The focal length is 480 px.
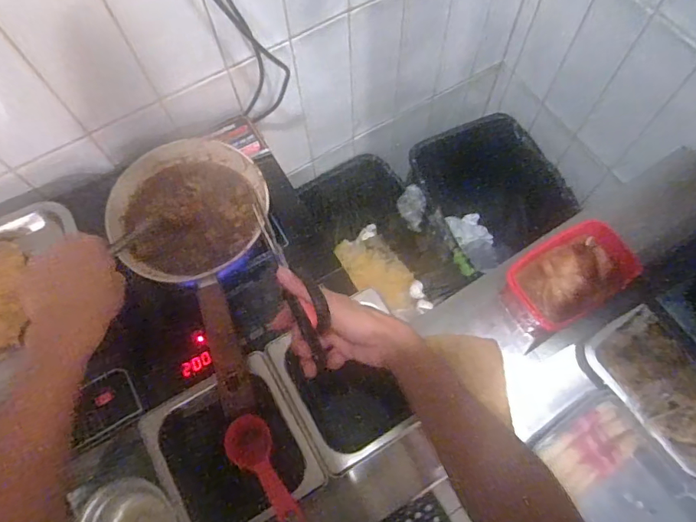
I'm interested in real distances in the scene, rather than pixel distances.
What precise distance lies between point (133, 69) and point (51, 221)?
21.4 cm

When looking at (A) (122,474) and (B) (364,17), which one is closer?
(A) (122,474)

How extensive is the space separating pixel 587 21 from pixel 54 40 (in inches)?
32.24

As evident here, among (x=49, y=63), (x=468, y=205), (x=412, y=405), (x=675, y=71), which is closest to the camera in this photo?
(x=412, y=405)

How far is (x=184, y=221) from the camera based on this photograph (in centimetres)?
65.6

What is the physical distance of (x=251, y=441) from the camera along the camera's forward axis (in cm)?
56.0

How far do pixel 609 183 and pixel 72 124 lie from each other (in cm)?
94.3

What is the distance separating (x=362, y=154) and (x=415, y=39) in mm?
268

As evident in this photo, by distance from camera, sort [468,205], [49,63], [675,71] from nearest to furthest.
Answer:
[49,63] → [675,71] → [468,205]

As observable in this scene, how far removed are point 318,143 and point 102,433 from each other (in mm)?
618

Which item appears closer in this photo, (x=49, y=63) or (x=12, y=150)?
(x=49, y=63)

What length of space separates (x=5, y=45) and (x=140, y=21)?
13.9 cm

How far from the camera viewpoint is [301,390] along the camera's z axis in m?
0.575

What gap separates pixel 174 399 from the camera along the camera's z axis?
0.584 meters

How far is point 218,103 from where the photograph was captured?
0.729 meters

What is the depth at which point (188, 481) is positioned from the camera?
560 mm

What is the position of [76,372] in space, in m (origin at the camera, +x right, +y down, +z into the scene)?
(-0.321, 0.132, 0.580)

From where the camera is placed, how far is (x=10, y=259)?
585 mm

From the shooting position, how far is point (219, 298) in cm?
59.0

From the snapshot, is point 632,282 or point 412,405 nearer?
point 412,405

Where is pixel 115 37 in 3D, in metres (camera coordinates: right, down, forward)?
(-0.270, -0.260, 0.569)

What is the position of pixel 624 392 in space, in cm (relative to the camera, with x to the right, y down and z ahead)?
(33.6, 15.9, 57.4)

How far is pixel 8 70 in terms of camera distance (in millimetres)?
534
